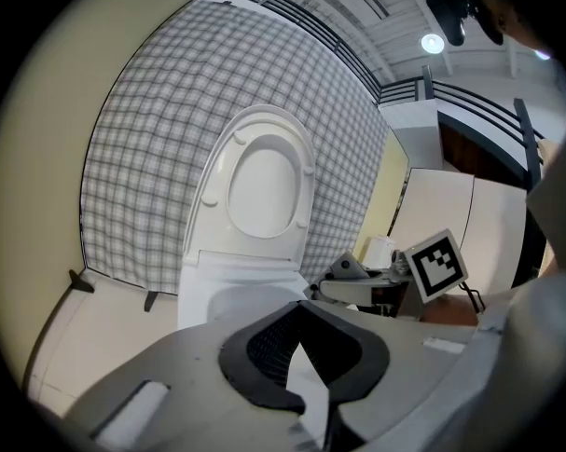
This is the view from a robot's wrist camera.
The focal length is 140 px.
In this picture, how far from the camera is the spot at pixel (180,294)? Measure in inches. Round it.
9 inches.
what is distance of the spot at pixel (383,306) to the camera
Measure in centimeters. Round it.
14 centimeters.
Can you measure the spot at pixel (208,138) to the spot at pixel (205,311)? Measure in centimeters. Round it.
62 centimeters.
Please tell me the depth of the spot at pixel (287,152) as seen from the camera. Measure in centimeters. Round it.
45 centimeters.
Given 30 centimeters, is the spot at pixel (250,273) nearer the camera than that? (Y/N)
N.
